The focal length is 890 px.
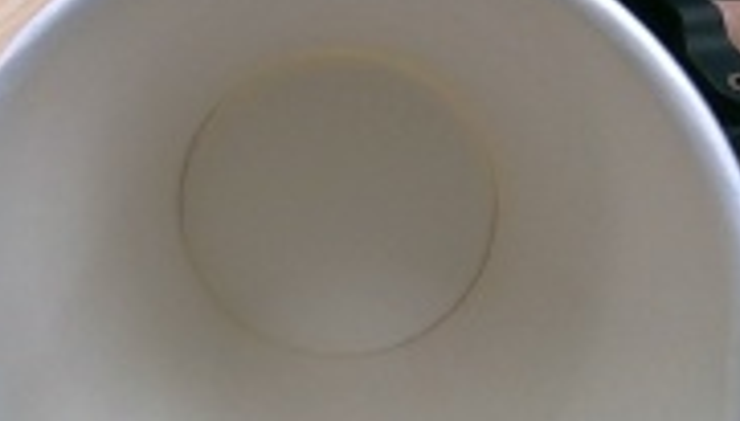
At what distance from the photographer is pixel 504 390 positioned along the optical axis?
0.356ft

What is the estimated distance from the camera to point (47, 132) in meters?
0.081

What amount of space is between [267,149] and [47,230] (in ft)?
0.122

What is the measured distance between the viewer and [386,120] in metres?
0.117

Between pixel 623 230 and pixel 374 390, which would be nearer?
pixel 623 230

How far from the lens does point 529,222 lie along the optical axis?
0.361 feet

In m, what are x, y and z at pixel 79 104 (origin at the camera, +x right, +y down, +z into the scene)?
(-0.028, -0.010, 0.083)

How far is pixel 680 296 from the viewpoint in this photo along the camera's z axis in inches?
3.37

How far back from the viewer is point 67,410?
92 mm

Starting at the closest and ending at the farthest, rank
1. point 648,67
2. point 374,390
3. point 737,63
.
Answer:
point 648,67, point 374,390, point 737,63

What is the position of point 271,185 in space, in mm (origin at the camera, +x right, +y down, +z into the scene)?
(-14, -3, 121)

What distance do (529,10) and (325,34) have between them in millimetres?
28

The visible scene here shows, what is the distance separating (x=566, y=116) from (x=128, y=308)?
5.6 cm

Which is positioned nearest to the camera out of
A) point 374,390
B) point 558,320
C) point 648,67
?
point 648,67

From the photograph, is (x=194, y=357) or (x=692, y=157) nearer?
(x=692, y=157)

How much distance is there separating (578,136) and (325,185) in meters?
0.040

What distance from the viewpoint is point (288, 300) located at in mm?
130

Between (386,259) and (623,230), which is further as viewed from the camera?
(386,259)

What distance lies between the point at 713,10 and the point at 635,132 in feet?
0.373

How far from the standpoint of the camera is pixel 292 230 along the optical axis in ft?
0.410

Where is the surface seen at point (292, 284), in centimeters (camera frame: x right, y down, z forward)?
(-1.2, 1.1, 12.9)

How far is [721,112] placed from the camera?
16.7cm
